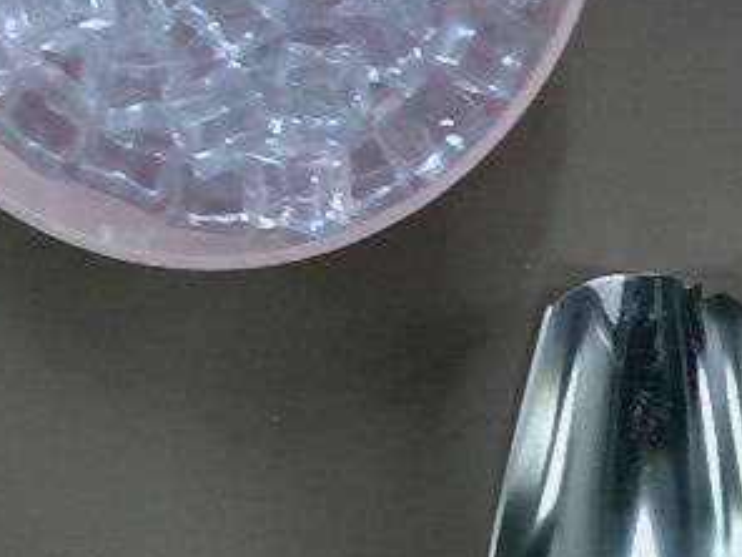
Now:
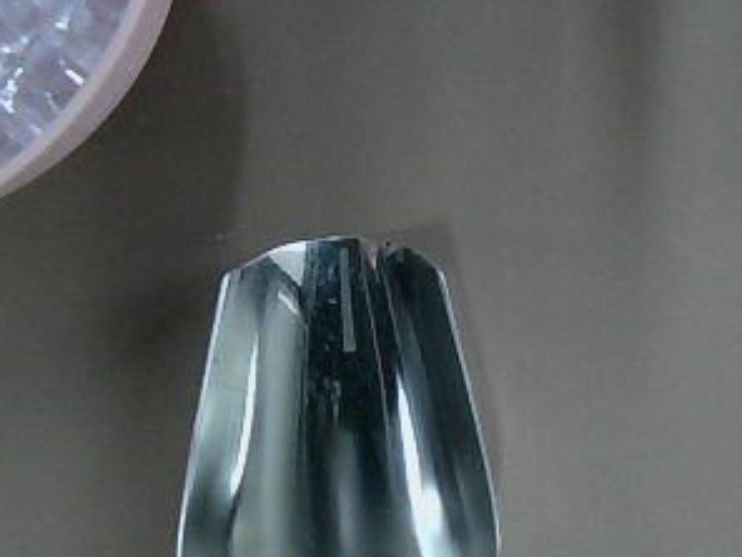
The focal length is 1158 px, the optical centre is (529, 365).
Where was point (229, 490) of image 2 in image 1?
[535, 520]
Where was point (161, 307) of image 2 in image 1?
[467, 329]
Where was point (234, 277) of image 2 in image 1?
[554, 311]
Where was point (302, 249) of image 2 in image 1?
[617, 286]
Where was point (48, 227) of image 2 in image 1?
[364, 244]
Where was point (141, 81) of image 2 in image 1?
hidden
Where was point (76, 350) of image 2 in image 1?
[380, 365]
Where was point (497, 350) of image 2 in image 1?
out of view
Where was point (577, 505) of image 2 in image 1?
out of view
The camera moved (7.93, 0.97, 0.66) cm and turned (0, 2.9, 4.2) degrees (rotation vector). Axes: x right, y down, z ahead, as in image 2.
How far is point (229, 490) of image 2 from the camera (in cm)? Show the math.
Match in image 1: (535, 520)
Lens distortion: small
Without the rotation = (535, 520) rotated by (0, -2.9, -4.2) degrees = (488, 521)
Disparity in x = 488 − 229 = 259 px
Pixels from centre = 488 − 529 = -41 px
Depth = (focal length × move right − pixels from centre × move ahead) / disparity = (1158 × 7.93 − (-41) × 0.66) / 259 = (9182.94 − (-27.06)) / 259 = 9210 / 259 = 35.6 cm
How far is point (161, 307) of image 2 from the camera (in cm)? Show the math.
Match in image 1: (467, 329)
Lens distortion: small
Without the rotation = (467, 329) rotated by (0, -2.9, -4.2) degrees = (406, 336)
Disparity in x = 406 − 161 = 245 px
Pixels from centre = 406 − 529 = -123 px
Depth = (focal length × move right − pixels from centre × move ahead) / disparity = (1158 × 7.93 − (-123) × 0.66) / 245 = (9182.94 − (-81.18)) / 245 = 9264.12 / 245 = 37.8 cm
